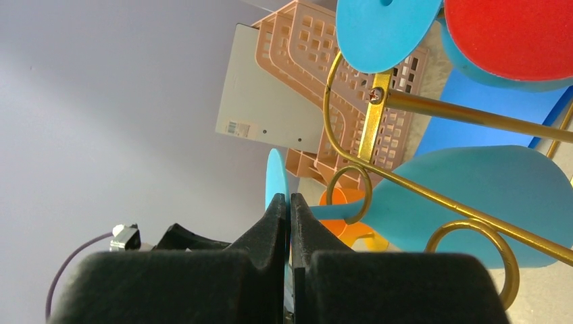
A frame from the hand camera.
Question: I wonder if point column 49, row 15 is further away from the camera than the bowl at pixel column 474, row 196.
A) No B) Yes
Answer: B)

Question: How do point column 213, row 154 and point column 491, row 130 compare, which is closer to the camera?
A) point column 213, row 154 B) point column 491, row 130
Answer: B)

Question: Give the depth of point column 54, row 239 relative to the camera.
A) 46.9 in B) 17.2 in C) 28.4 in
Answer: C)

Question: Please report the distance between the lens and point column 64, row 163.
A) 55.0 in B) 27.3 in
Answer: B)

